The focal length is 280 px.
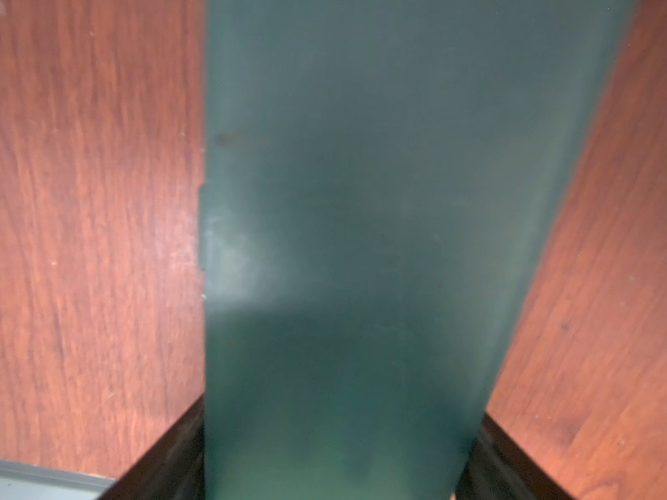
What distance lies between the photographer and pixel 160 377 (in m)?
0.098

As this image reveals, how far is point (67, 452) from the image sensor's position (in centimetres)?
10.9

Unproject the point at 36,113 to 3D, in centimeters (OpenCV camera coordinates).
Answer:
(-7.8, -3.3, 7.4)

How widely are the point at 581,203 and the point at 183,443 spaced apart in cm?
12.6

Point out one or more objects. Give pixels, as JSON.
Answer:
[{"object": "dark green pencil case", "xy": [380, 173]}]

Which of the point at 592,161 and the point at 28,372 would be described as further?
the point at 28,372

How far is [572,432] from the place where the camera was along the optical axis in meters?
0.106

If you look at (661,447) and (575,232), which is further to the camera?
(661,447)

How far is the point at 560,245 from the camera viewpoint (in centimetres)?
8.4

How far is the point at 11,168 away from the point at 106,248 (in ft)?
0.099

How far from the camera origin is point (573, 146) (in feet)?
0.248

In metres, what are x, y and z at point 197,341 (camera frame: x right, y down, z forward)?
(-0.045, 0.028, 0.093)

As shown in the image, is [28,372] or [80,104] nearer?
[80,104]

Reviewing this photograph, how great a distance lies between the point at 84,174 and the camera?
0.258 feet

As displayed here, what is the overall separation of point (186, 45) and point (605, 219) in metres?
0.124

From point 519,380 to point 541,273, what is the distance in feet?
0.124

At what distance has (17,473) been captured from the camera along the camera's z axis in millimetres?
117

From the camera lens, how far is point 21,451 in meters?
0.109
